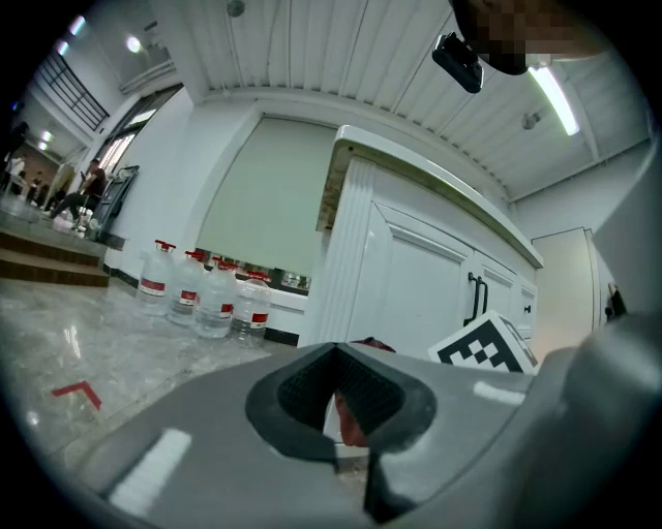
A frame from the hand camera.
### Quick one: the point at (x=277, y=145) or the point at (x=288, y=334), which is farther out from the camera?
point at (x=277, y=145)

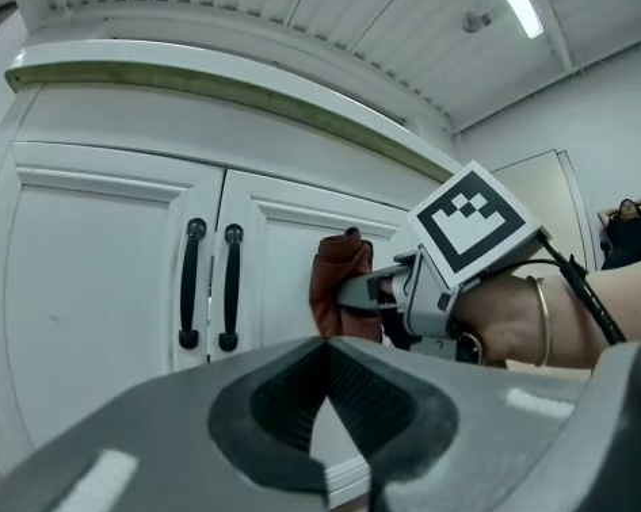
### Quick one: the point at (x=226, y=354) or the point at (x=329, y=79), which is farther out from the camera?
point at (x=329, y=79)

